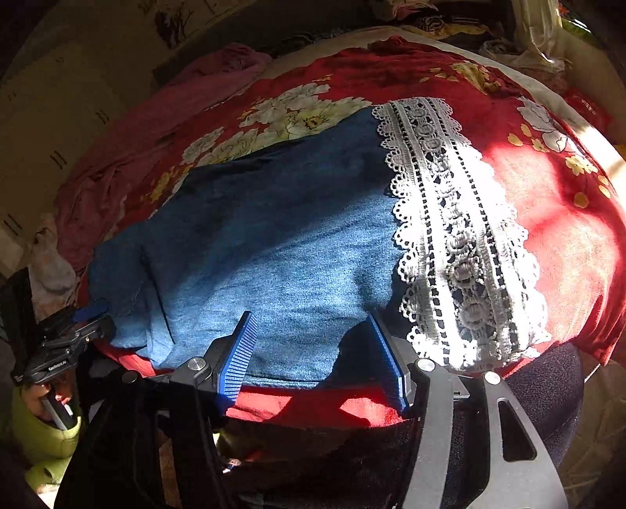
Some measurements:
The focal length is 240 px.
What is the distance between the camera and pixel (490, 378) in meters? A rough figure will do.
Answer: 0.06 metres
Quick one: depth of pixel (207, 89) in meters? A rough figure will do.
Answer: 0.72 metres
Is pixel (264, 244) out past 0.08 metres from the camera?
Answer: Yes
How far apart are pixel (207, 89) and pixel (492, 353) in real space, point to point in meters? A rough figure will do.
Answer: 1.08 metres
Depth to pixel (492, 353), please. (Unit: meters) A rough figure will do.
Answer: 0.07 metres
